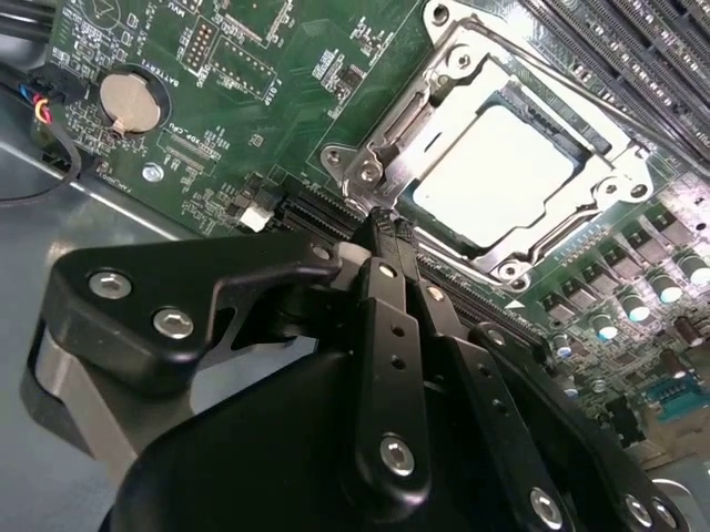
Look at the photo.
Need depth of pixel (546,74) from the camera. Round it. Answer in a sentence. -> From the look of it, pixel (546,74) is 13cm from the camera.
Let me know the depth of pixel (252,409). Round it. Answer in a sentence. -> Pixel (252,409) is at a depth of 7cm.
Guess how far pixel (148,39) is from the lens. Round it. Answer in a sentence. -> The distance between the lens and pixel (148,39) is 14cm.
distance camera pixel (102,388)
Round it. Answer in a sentence. -> The distance from the camera to pixel (102,388) is 7cm.
